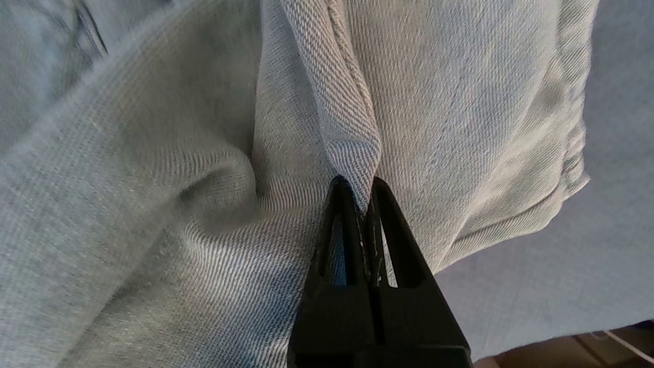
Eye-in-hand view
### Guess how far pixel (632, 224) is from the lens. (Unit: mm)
About 235 mm.

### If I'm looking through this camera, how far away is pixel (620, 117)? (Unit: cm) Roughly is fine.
About 19 cm.

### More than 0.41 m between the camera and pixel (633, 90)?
No.

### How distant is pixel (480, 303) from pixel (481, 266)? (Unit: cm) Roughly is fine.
About 4 cm.

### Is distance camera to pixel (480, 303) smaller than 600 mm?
Yes.

